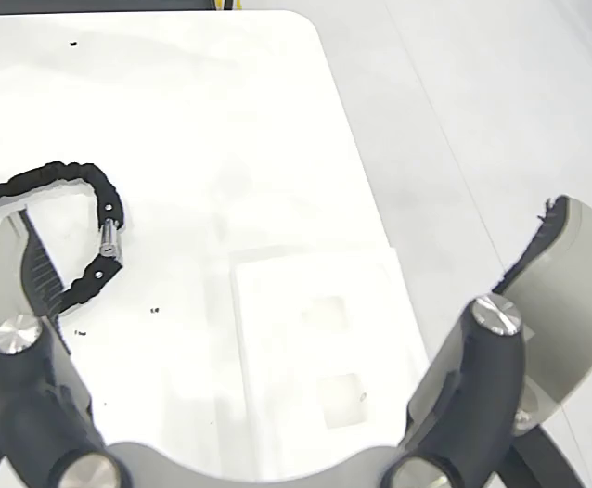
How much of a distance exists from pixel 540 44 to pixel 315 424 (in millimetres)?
1976

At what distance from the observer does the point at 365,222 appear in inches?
23.76

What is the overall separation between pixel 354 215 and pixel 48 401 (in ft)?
1.793

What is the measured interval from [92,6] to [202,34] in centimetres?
86.6

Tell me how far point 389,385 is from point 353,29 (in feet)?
4.849

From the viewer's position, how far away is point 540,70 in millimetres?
1753

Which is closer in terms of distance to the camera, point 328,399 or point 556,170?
point 328,399

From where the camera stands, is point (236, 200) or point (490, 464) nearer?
point (490, 464)

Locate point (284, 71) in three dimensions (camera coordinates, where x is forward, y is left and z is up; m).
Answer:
(0.665, 0.024, 0.264)

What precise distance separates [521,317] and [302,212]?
0.512 meters

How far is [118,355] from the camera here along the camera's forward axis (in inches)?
18.85

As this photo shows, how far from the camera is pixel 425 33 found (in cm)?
169.2

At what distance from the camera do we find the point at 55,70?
0.574 m

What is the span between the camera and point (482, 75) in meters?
1.669

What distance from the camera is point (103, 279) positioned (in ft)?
1.601

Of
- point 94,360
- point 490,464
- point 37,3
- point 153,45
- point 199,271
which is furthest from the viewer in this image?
point 37,3

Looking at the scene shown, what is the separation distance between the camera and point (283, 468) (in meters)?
0.449

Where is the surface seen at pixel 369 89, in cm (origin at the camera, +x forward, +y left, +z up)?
(152.0, -24.6, 53.4)

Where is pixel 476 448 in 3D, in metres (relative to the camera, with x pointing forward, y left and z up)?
(0.066, -0.025, -0.029)

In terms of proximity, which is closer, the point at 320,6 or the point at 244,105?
the point at 244,105

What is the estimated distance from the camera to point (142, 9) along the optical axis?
127.8 cm

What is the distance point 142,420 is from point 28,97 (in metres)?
0.435

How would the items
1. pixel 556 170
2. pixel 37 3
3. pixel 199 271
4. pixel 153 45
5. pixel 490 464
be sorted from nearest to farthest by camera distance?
pixel 490 464, pixel 199 271, pixel 153 45, pixel 37 3, pixel 556 170
